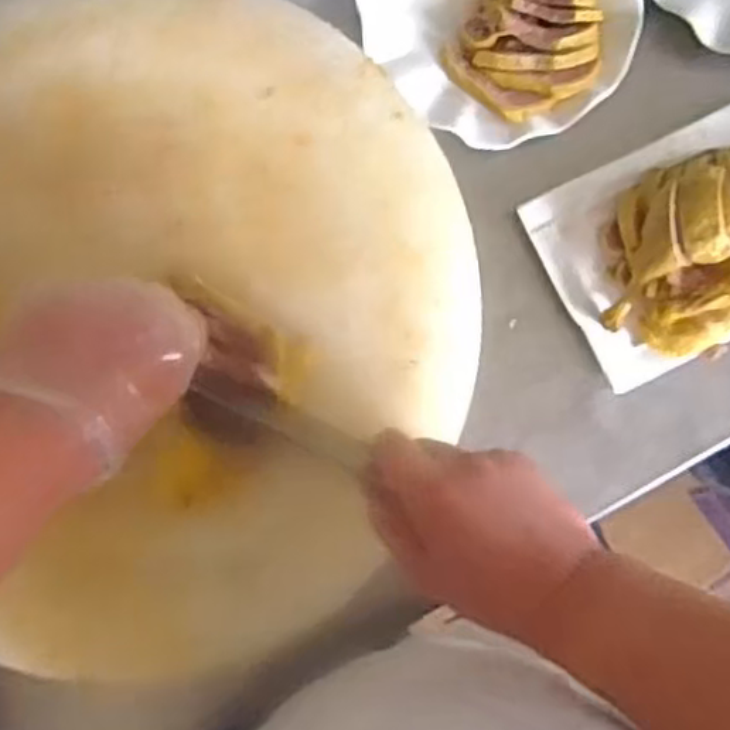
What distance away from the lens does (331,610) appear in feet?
2.006

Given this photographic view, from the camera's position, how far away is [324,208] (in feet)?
2.031

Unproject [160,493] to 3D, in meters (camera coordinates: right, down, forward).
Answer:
(-0.128, 0.075, 0.584)

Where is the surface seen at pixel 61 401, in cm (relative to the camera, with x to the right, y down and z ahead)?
(-14.4, 1.5, 43.6)

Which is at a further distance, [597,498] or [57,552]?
[597,498]

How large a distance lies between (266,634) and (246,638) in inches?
0.50

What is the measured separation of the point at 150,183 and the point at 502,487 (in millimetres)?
292

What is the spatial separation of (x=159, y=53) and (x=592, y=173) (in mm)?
326

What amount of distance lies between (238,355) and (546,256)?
0.242 metres

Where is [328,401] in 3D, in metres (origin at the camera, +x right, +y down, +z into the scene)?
(-0.025, 0.019, 0.610)

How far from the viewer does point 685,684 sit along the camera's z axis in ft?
1.480

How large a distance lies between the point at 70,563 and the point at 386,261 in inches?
10.78

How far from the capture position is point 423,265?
2.035 feet

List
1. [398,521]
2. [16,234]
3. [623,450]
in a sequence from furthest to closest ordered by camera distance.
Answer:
[623,450] > [16,234] > [398,521]

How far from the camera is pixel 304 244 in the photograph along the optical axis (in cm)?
61.5

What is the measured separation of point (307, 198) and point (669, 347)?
0.911 ft

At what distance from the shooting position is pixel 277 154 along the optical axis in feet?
2.028

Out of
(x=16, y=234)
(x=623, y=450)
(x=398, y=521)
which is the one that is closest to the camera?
(x=398, y=521)

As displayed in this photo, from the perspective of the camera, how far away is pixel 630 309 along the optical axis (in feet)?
2.230

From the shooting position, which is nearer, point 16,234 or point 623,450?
point 16,234

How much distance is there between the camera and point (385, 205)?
62.1 cm

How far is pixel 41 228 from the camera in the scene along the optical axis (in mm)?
579
